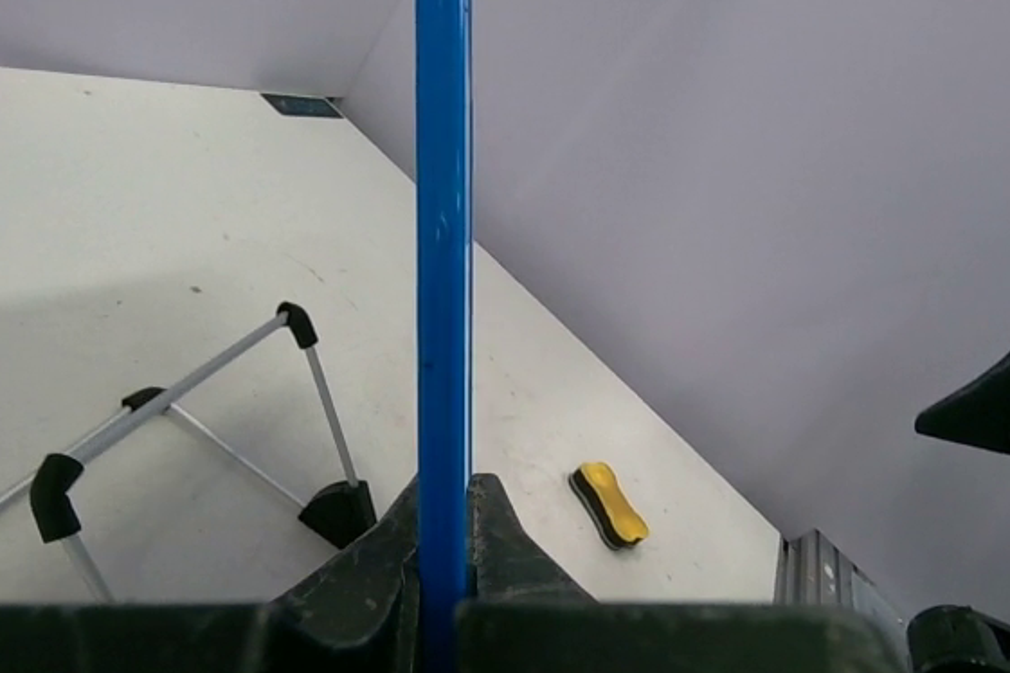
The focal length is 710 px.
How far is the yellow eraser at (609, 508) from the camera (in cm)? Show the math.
Real size ≈ 7.4 cm
Endpoints: (581, 464), (633, 544)
Size in the image = sqrt((633 - 581)^2 + (544 - 464)^2) = 95 px
Depth = focal length * real size / size in the image = 710 * 7.4 / 95 = 55.3 cm
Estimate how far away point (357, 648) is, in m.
0.052
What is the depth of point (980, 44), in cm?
60.4
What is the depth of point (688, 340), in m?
0.783
